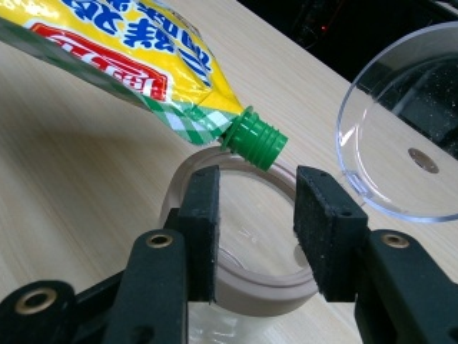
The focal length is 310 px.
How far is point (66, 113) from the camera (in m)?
0.261
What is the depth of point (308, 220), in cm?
9.1
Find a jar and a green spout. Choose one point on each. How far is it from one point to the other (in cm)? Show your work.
Jar: at (244, 283), depth: about 10.9 cm
Green spout: at (256, 141), depth: about 11.3 cm
Gap across the image: about 5.0 cm
Depth gap = 11.3 - 10.9 = 0.4 cm
Straight-line distance = sqrt(gap across the image^2 + depth gap^2) = sqrt(5.0^2 + 0.4^2) = 5.0 cm
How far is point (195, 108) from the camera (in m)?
0.111
